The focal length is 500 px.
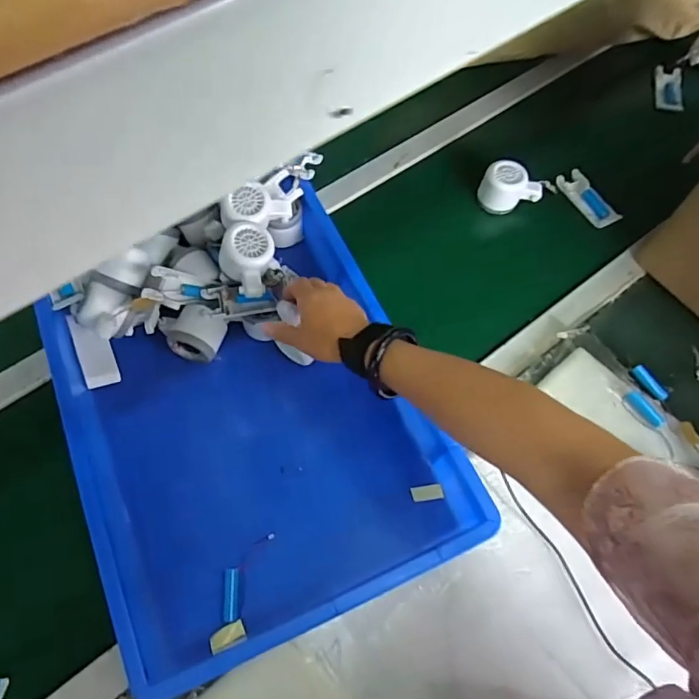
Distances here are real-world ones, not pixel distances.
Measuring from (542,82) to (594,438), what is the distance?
0.76 meters

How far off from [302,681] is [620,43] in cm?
107.3

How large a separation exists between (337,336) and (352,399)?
14.1 cm

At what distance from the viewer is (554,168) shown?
80.9 cm

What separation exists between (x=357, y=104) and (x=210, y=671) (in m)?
0.48

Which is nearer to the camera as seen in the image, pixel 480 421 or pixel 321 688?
pixel 480 421

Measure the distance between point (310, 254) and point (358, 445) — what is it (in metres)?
0.28

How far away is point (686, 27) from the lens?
890 millimetres

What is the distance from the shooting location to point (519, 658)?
0.53m

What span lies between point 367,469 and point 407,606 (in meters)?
0.15

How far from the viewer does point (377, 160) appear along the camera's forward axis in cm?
78.8

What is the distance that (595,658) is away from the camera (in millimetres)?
514

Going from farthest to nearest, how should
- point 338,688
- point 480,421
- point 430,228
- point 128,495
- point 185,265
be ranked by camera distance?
point 430,228 → point 185,265 → point 128,495 → point 338,688 → point 480,421

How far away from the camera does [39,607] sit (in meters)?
0.63

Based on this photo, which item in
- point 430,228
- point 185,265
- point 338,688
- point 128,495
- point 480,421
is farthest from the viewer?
point 430,228

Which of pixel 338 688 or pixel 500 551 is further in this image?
pixel 500 551

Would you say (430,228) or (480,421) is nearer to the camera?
(480,421)

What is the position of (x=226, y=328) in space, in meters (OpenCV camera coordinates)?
(-0.153, -0.025, 0.606)

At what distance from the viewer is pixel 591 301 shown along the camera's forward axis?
689 mm

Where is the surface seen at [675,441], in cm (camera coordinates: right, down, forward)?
(37.6, 10.9, 61.3)

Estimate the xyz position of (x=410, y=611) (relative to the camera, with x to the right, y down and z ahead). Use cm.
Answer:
(6.3, 27.4, 52.3)

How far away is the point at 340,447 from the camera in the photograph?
23.30 inches

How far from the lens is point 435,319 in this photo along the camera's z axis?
2.325 feet
